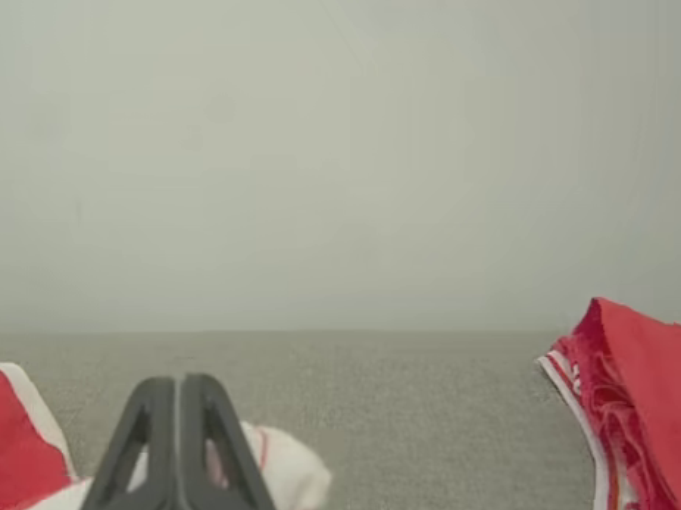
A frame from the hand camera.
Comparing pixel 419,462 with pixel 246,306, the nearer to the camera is pixel 419,462.
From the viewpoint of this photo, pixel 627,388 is 28.5cm away.
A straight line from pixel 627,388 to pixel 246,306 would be 32.6cm long.
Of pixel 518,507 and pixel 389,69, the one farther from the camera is pixel 389,69.
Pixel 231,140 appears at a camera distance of 51.3cm.
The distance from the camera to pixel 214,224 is 53.4cm.
